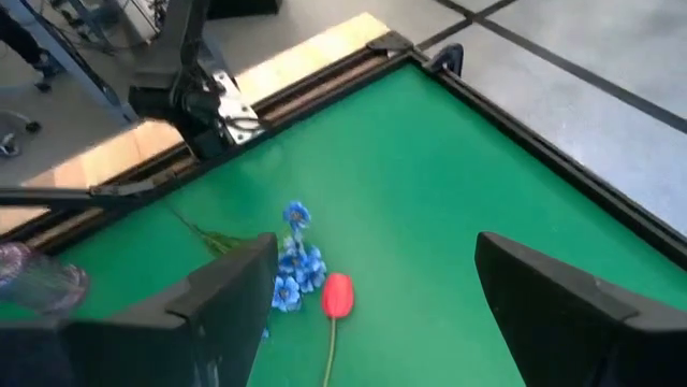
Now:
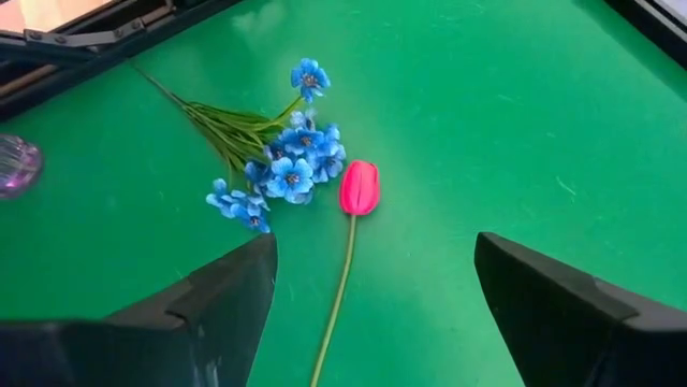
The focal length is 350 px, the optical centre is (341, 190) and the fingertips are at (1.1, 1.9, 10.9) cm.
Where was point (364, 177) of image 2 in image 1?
[340, 285]
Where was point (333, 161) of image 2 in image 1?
[316, 275]
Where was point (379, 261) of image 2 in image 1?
[356, 356]
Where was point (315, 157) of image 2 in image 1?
[302, 273]
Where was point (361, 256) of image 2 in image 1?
[341, 351]
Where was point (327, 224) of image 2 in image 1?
[313, 327]
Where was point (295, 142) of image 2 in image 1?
[287, 262]
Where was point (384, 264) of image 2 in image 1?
[360, 358]
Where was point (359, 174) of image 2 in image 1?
[336, 283]
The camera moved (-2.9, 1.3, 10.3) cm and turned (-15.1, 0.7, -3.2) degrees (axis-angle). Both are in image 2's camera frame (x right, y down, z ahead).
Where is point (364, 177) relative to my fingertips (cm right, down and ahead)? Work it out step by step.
Same point in image 1: (340, 285)
Lens distortion: small
Without the rotation = (340, 285) rotated by (15.1, -0.7, 3.2) degrees = (333, 190)
Parallax in x = 333 − 364 = -31 px
Pixels from centre = 333 − 341 = -8 px
Depth = (focal length × move right − pixels from centre × move ahead) ÷ parallax = (350 × (-2.9) − (-8) × 10.3) ÷ (-31) = (-1015 − (-82.4)) ÷ (-31) = -932.6 ÷ (-31) = 30.1 cm
Right of the camera = (x − centre x) × depth ÷ focal length = (364 − 341) × 30.1 ÷ 350 = 2.0 cm
Down from the camera = (y − centre y) × depth ÷ focal length = (177 − 190) × 30.1 ÷ 350 = -1.1 cm
From the fingertips = (right, down, depth) − fingertips = (2.0, -1.1, 30.1) − (1.1, 1.9, 10.9) = (0.9, -3.0, 19.2) cm
Between the fingers? no
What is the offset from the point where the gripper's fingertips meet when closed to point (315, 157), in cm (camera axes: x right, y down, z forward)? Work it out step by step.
Same point in image 1: (302, 273)
Lens distortion: small
Without the rotation = (302, 273) rotated by (15.1, -0.7, 3.2) degrees = (297, 177)
Parallax in y = 177 − 157 = 20 px
Pixels from centre = 177 − 190 = -13 px
Depth = (focal length × move down − pixels from centre × move ahead) ÷ parallax = (350 × 1.3 − (-13) × 10.3) ÷ 20 = (455 − (-133.9)) ÷ 20 = 588.9 ÷ 20 = 29.4 cm
Right of the camera = (x − centre x) × depth ÷ focal length = (315 − 341) × 29.4 ÷ 350 = -2.2 cm
Down from the camera = (y − centre y) × depth ÷ focal length = (157 − 190) × 29.4 ÷ 350 = -2.8 cm
From the fingertips = (right, down, depth) − fingertips = (-2.2, -2.8, 29.4) − (1.1, 1.9, 10.9) = (-3.3, -4.7, 18.5) cm
Between the fingers? no
